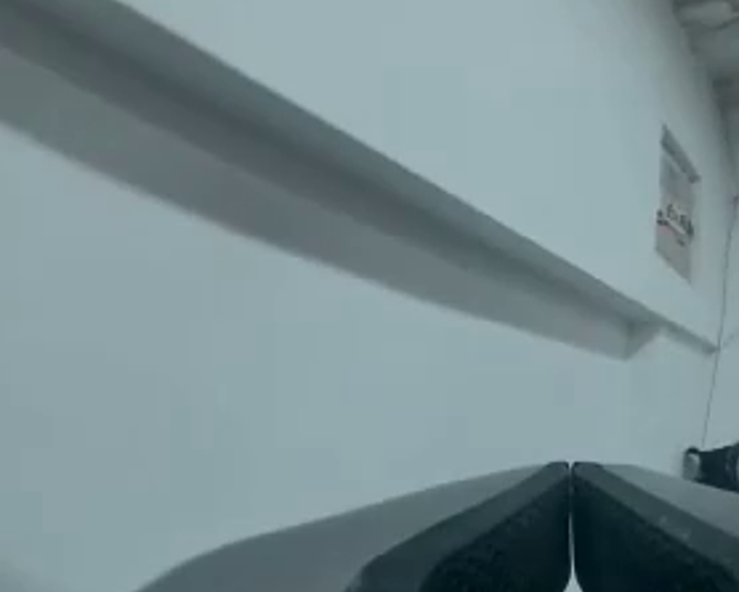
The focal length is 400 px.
The range from the camera to pixel (567, 449) is 106 centimetres.
The camera sees pixel (352, 128) at a depth of 63 centimetres.
The estimated distance from pixel (633, 118) to pixel (679, 428) is 130 centimetres.
A string stretched from pixel (567, 449) to pixel (299, 513) would measure 78 centimetres.
Seen from the camera, pixel (633, 118) lies at a depth of 107 centimetres.
